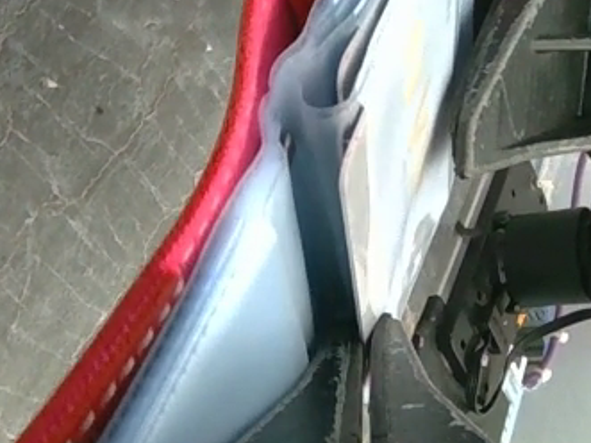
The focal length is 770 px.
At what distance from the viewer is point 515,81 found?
15.4 cm

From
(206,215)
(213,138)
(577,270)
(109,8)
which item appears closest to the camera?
(206,215)

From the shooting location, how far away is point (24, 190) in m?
0.244

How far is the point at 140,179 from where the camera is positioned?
28.0 cm

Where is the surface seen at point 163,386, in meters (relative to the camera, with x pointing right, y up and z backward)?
(-0.014, -0.018, -0.087)

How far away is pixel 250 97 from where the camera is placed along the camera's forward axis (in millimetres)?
105

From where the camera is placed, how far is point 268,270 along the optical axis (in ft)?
0.349

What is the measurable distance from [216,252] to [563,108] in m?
0.115

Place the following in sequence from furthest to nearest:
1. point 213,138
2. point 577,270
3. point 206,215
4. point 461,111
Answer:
point 577,270
point 213,138
point 461,111
point 206,215

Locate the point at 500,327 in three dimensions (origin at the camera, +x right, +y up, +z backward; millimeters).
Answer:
(130, -67, -476)

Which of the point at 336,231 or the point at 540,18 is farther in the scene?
the point at 540,18

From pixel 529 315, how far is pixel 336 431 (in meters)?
0.447

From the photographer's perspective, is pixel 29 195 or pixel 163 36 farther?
pixel 163 36

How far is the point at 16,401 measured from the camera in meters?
0.233

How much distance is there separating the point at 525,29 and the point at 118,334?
0.344ft

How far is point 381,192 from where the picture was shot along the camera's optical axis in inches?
4.89

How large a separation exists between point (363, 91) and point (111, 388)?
52mm

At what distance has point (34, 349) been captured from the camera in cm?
23.9

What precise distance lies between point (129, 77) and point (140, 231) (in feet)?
0.180

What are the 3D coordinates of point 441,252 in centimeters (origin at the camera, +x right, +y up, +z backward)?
(8.8, -1.9, -45.6)

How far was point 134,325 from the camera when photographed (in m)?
0.089

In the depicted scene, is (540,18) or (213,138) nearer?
(540,18)
